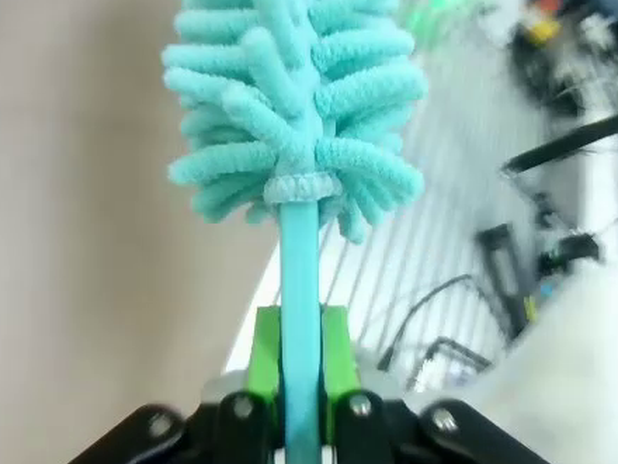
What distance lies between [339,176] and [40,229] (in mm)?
243

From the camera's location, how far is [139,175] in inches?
13.26

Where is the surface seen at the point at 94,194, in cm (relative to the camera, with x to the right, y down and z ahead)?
(-14.2, -2.4, 31.7)

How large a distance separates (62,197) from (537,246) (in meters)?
0.716

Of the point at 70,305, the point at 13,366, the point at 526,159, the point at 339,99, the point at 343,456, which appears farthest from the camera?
the point at 526,159

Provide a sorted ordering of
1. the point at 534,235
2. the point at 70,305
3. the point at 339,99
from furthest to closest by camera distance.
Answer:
the point at 534,235, the point at 70,305, the point at 339,99

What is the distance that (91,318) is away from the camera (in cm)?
30.1

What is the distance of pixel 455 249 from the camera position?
0.704 meters

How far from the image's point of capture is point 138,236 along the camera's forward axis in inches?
12.97

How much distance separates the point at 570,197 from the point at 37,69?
0.834 meters

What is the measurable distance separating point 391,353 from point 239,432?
523 millimetres

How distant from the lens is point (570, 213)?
2.610 feet

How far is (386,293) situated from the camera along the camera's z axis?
0.616 m

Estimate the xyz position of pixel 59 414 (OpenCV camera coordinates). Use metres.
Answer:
(-0.153, 0.114, 0.276)

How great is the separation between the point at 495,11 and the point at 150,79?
2.356 ft

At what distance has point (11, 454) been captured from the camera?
0.830ft

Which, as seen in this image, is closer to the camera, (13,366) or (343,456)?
(343,456)

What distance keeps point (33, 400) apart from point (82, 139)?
0.174m

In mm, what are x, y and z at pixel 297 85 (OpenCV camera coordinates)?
(-3, -34, 116)

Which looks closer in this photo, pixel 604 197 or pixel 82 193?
pixel 82 193

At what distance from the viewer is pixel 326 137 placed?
0.124m

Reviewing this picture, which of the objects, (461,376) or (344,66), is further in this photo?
(461,376)

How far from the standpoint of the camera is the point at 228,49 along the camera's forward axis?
0.383 feet
